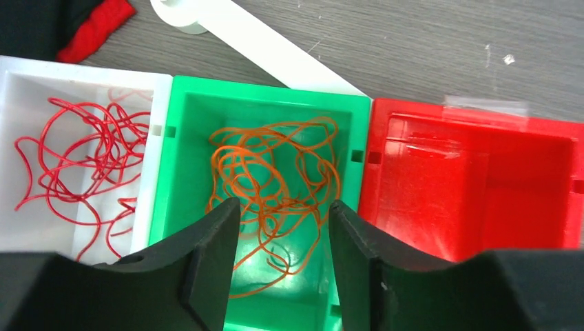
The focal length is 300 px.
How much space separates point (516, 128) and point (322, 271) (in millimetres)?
157

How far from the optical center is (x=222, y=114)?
214mm

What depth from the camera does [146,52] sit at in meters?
0.266

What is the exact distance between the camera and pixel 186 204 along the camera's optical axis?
19.8cm

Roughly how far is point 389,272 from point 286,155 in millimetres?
193

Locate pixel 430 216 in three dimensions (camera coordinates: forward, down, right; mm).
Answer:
(240, 38, 115)

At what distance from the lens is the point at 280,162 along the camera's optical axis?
0.249m

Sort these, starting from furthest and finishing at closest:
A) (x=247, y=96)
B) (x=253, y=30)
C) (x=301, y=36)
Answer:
(x=301, y=36) > (x=253, y=30) > (x=247, y=96)

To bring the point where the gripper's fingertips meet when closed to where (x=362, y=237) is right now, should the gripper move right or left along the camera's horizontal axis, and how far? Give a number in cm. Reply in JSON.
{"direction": "right", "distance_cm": 2.6}

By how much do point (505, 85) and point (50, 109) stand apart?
13.84 inches

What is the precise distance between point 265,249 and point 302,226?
0.036 metres

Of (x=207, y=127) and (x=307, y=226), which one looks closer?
(x=207, y=127)

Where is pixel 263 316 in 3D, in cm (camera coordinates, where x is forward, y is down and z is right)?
(21.9, 10.8, -1.8)

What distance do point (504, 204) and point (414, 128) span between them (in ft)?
0.290

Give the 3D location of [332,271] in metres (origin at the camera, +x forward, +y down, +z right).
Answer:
(0.179, 0.061, 0.027)

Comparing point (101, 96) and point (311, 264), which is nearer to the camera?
point (101, 96)

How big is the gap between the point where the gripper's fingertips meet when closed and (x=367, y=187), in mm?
52

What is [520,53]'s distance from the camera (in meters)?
0.240

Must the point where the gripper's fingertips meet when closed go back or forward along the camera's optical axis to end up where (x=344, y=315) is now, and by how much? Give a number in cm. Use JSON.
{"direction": "back", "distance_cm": 4.2}

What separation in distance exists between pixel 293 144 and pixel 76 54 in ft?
0.703

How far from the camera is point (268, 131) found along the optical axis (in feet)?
0.734

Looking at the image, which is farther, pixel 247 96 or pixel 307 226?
pixel 307 226

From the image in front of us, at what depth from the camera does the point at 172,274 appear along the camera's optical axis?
0.063 meters

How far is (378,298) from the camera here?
0.067 metres

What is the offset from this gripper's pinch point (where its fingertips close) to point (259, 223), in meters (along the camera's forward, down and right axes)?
(0.089, 0.025, -0.020)

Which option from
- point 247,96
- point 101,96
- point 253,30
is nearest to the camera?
point 247,96

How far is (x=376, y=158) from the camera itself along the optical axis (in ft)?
0.555
